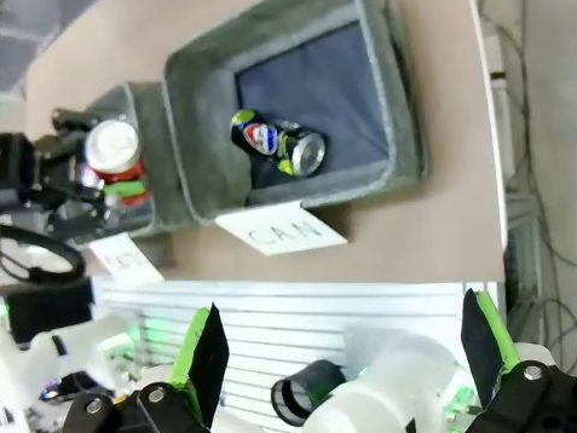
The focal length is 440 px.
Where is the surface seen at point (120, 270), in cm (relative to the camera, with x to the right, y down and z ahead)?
(-28.8, 9.2, 71.7)

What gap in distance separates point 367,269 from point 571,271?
2.931 feet

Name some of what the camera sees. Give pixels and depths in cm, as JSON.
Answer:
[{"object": "dark blue can", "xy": [277, 143], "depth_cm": 50.2}, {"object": "red can", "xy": [114, 157], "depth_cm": 38.7}, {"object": "basket", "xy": [394, 115], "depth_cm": 37.7}]

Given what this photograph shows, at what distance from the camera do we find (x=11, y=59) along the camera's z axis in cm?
347.8

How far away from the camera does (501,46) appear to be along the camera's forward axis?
1.13m

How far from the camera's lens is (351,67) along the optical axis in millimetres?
488

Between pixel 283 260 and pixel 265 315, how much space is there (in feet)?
0.80

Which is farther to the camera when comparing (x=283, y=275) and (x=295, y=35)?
(x=283, y=275)

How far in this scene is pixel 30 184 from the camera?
1.234ft

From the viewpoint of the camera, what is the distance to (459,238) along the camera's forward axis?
436 mm

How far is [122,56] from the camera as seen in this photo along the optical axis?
0.78 metres

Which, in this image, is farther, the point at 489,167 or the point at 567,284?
the point at 567,284

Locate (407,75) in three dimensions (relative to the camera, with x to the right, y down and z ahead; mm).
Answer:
(123, -149, 438)

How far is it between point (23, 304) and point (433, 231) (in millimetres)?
1960

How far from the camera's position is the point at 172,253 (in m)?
0.71

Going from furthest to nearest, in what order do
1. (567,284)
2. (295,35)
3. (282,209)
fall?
(567,284) > (295,35) > (282,209)

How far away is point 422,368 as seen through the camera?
1.743ft

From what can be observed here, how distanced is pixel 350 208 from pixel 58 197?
322 millimetres
